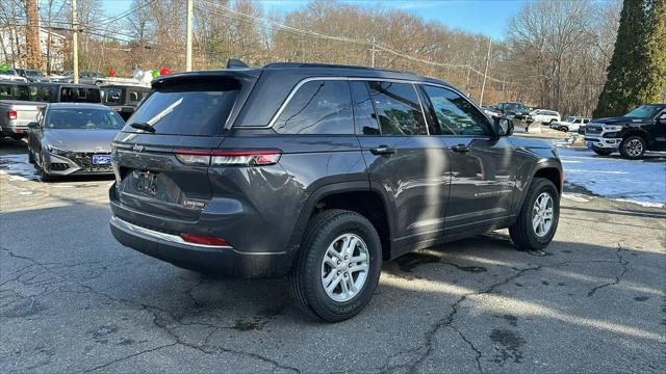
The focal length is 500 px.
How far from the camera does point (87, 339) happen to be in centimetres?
333

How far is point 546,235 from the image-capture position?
5.77 meters

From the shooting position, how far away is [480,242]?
5996 millimetres

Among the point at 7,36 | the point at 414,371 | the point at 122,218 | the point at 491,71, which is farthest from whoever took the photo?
the point at 491,71

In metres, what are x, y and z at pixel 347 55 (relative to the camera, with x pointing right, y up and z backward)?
(1.51, 14.11, -54.06)

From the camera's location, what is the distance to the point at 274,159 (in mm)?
3223

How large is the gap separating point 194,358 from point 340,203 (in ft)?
4.96

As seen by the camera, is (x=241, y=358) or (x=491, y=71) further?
(x=491, y=71)

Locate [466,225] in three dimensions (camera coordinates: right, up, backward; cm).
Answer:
(126, -37, -474)

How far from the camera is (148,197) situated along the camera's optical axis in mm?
3584

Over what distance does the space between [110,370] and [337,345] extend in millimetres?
1379

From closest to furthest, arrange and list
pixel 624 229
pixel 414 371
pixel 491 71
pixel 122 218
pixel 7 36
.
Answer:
pixel 414 371, pixel 122 218, pixel 624 229, pixel 7 36, pixel 491 71

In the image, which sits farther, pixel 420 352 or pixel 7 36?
pixel 7 36

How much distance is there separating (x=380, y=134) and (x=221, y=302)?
183cm

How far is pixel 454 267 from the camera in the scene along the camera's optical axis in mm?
5020

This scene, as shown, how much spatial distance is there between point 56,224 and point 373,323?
463cm

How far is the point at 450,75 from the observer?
232 ft

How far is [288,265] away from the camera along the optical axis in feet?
11.1

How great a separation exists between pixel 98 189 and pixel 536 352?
7.89 meters

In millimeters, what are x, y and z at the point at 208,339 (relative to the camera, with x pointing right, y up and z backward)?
(-830, -1017, -3365)

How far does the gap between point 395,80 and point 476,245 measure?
252cm

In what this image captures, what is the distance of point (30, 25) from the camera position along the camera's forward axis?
35.0 m

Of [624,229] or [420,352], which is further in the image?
[624,229]
